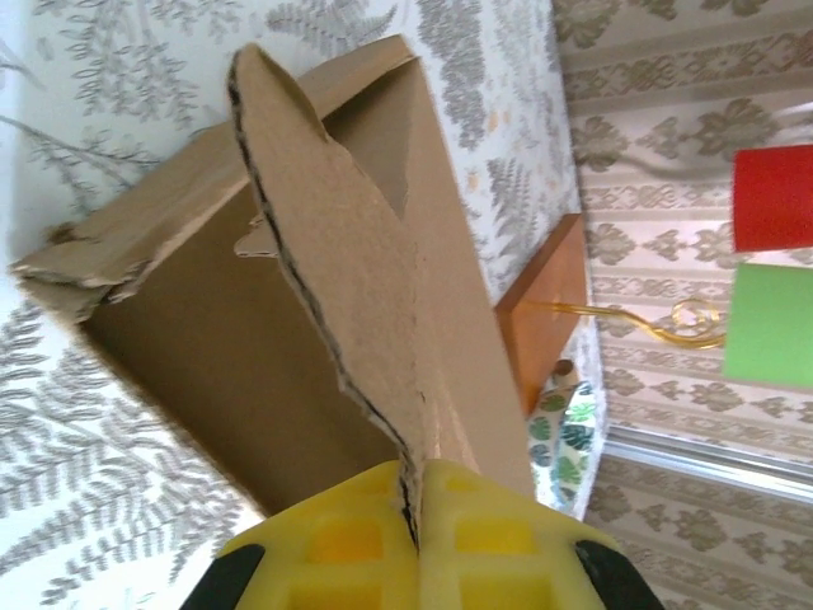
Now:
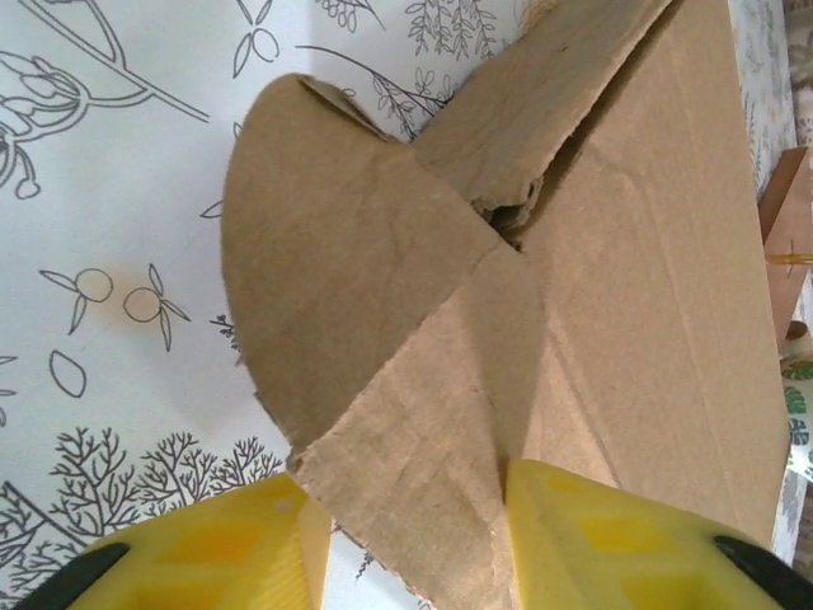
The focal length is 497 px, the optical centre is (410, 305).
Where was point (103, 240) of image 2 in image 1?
out of view
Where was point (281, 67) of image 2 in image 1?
out of view
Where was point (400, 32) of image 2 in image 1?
[65, 94]
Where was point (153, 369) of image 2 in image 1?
out of view
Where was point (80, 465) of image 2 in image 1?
out of view
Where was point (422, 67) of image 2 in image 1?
[94, 126]
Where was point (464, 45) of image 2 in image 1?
[154, 109]
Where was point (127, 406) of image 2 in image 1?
out of view
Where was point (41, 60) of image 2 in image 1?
out of view
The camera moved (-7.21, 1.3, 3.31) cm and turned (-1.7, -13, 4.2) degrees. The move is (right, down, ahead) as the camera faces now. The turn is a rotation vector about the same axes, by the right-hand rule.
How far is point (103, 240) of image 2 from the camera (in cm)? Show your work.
Match in image 1: out of view, so can't triangulate
Depth ≈ 9.1 cm
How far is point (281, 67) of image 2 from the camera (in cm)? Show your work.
Match in image 1: out of view, so can't triangulate
Depth ≈ 11.4 cm
